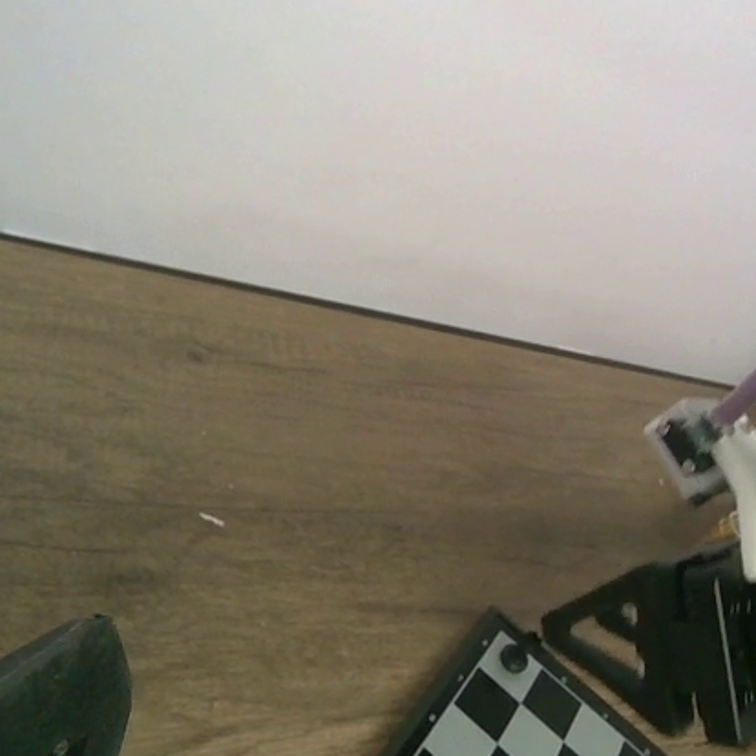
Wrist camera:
**Question:** Robot, how far are your fingertips from the small black pawn at 512,656?
A. 0.354 m
B. 0.195 m
C. 0.108 m
**Answer:** A

